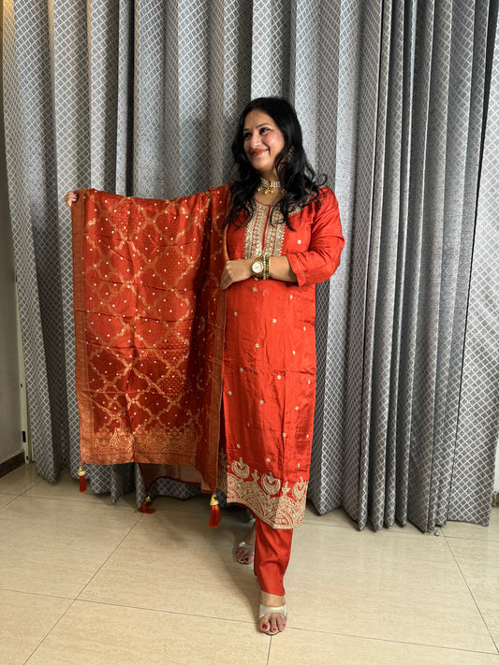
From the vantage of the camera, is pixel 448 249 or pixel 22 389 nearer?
pixel 448 249

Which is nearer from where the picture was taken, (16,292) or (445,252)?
(445,252)

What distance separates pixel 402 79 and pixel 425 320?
93cm

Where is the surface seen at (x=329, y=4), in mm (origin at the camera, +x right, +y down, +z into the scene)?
(308, -1273, 1833)

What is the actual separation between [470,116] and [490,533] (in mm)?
1721

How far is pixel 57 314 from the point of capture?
2.29 m

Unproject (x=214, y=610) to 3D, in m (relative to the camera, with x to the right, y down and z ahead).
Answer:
(-0.11, 0.88, 1.49)

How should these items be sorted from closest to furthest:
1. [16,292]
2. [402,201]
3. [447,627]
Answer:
1. [447,627]
2. [402,201]
3. [16,292]

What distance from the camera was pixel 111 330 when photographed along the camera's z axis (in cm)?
178

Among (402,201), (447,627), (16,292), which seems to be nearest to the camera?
(447,627)

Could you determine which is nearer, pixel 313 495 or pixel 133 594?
pixel 133 594

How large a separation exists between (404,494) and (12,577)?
152cm

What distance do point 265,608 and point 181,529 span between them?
2.00 ft

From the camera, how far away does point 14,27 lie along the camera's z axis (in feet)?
6.70

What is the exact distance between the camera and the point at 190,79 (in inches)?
76.5

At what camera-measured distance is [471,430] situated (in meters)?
2.01

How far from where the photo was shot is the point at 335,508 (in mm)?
2154

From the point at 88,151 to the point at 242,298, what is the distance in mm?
1128

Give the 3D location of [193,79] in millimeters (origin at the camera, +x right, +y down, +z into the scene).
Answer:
(-231, -1040, 1946)

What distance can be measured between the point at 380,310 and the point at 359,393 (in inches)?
14.0

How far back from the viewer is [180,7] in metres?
1.89

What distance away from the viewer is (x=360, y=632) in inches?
55.5

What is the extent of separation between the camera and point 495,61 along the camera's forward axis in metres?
1.82
